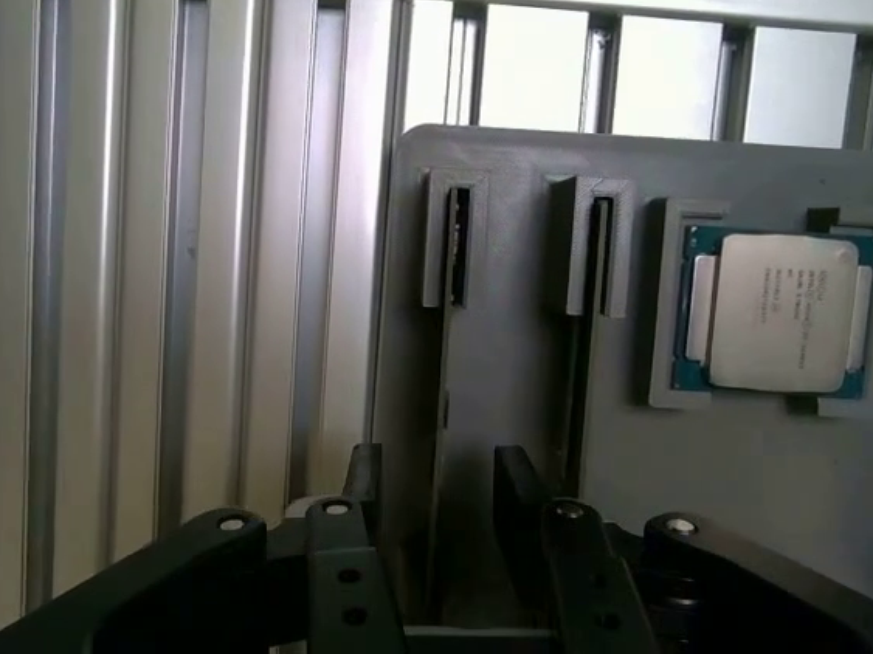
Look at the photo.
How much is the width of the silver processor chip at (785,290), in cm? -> I'd estimate 3.7 cm.
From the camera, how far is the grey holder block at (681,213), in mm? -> About 163 mm.
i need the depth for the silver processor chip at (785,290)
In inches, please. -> Around 6.4 in.
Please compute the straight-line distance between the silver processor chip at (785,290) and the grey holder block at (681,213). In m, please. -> About 0.034 m apart.
